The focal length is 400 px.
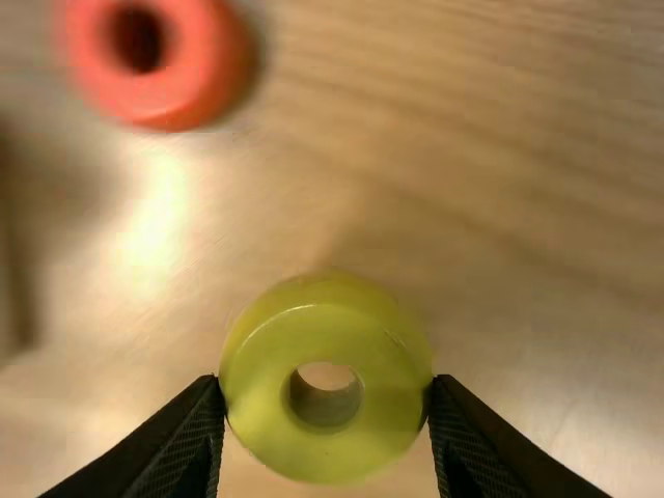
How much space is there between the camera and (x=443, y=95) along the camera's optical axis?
0.11 meters

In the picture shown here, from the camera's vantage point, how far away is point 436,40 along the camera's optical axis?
10.9 centimetres

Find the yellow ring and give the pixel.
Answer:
(257, 379)

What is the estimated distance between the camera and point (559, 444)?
14.6 cm

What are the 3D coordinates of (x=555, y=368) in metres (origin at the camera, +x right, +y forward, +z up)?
(0.079, 0.137, -0.040)

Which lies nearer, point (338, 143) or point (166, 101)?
point (166, 101)

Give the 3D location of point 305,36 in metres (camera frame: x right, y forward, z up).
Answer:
(-0.005, 0.110, 0.059)

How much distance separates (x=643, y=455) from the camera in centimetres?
14.6

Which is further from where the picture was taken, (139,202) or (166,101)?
(139,202)

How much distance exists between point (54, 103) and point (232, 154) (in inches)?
2.14

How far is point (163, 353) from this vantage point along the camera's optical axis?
14.1 centimetres

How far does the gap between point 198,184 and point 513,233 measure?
9.8 centimetres

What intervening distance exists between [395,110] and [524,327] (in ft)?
0.27

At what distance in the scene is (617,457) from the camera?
0.15 m

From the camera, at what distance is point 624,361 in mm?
135

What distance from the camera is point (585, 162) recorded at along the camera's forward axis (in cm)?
11.6

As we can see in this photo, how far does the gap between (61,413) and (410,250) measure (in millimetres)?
143
